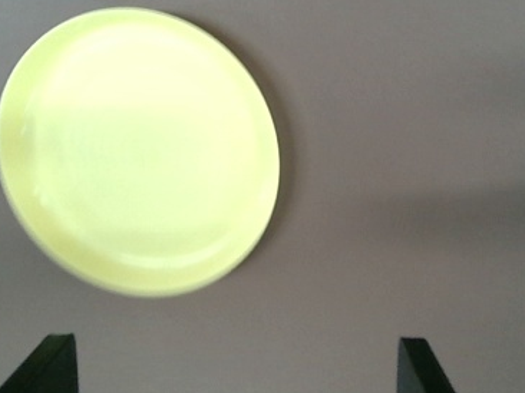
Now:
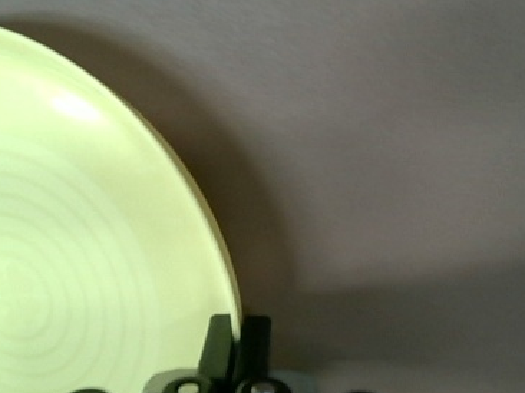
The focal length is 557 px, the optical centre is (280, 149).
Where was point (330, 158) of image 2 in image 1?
[292, 85]
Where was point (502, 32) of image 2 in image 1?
[372, 40]
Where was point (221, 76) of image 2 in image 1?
[247, 40]
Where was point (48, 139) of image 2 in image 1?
[156, 58]
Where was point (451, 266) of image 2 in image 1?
[338, 140]
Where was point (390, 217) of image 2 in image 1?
[315, 115]
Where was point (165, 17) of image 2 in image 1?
[224, 9]
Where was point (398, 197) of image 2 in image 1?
[319, 106]
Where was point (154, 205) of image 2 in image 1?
[206, 96]
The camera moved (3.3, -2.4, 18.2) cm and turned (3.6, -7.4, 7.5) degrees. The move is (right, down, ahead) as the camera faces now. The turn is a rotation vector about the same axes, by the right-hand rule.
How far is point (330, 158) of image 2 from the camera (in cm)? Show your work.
Same point in image 1: (292, 85)
Lens distortion: small
Without the rotation = (292, 85) rotated by (-3.6, 7.4, -7.5) degrees = (358, 114)
Disparity in y = 114 − 158 = -44 px
Pixels from centre = 114 − 149 = -35 px
Depth = (focal length × move down − pixels from centre × move ahead) / disparity = (557 × (-2.4) − (-35) × 18.2) / (-44) = (-1336.8 − (-637)) / (-44) = -699.8 / (-44) = 15.9 cm
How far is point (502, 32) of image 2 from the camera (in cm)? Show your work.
Same point in image 1: (372, 40)
Lens distortion: small
Without the rotation = (372, 40) rotated by (-3.6, 7.4, -7.5) degrees = (433, 57)
Disparity in x = 433 − 502 = -69 px
Pixels from centre = 433 − 280 = 153 px
Depth = (focal length × move right − pixels from centre × move ahead) / disparity = (557 × 3.3 − 153 × 18.2) / (-69) = (1838.1 − 2784.6) / (-69) = -946.5 / (-69) = 13.7 cm
